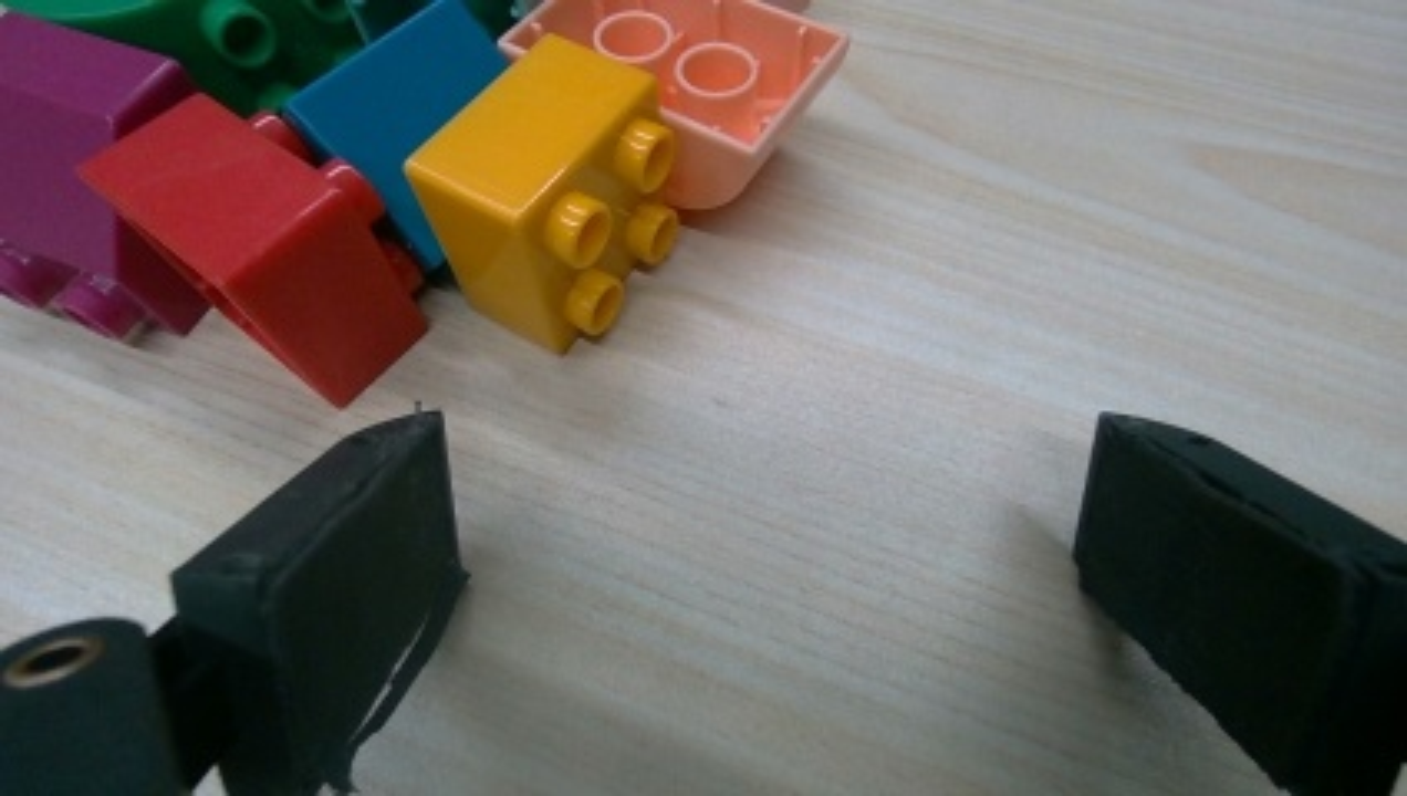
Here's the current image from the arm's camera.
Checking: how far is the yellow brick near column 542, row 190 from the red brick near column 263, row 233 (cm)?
About 3.4 cm
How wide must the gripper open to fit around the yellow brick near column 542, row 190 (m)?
About 0.040 m
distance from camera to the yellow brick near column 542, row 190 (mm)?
About 89 mm
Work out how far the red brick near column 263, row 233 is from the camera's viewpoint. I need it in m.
About 0.087 m
